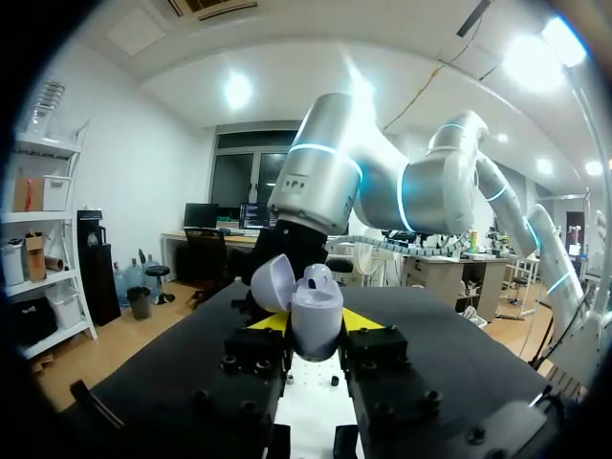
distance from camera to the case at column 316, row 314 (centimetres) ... 8.6
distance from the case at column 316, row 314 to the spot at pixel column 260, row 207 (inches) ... 98.3
